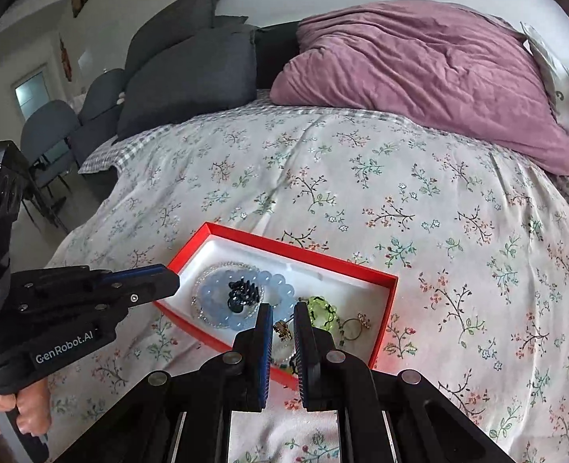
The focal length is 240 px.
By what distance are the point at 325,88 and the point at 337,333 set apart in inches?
20.54

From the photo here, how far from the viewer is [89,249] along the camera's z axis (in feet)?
1.11

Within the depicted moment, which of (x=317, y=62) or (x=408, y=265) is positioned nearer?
(x=408, y=265)

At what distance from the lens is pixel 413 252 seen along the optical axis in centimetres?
22.3

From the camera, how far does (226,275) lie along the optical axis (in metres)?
0.20

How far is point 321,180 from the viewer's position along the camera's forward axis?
0.31 metres

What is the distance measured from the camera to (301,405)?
147 millimetres

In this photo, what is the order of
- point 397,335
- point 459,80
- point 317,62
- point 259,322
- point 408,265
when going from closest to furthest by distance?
point 259,322 < point 397,335 < point 408,265 < point 459,80 < point 317,62

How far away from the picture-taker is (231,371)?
68mm

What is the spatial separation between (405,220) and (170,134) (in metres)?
0.62

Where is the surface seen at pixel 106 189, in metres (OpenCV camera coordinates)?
(-0.694, -0.178, 0.765)

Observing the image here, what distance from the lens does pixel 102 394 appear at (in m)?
0.15

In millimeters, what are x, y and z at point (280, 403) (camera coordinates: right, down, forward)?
(-3, 127, 149)

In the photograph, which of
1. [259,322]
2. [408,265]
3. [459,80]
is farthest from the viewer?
[459,80]

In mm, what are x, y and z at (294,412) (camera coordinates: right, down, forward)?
(7, 131, 143)

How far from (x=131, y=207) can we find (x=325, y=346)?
475 millimetres

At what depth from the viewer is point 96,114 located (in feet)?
3.11

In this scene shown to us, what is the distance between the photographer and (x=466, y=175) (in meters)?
0.26

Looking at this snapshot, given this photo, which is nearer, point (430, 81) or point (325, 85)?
point (430, 81)

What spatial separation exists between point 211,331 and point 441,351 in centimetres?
18.5

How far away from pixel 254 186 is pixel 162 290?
0.23 m

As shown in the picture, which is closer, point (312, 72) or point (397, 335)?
point (397, 335)

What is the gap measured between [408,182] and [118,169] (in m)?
0.76
